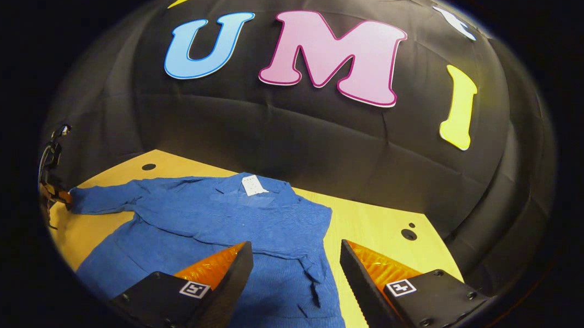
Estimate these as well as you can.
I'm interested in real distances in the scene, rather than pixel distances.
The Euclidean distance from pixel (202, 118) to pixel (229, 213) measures 34.3 centimeters.
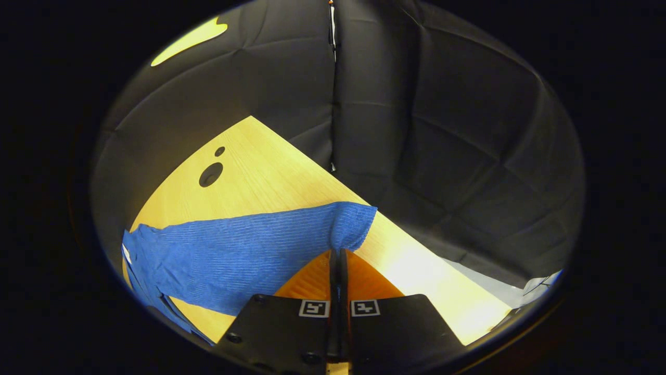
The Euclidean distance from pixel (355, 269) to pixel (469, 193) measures 49.8 centimeters.
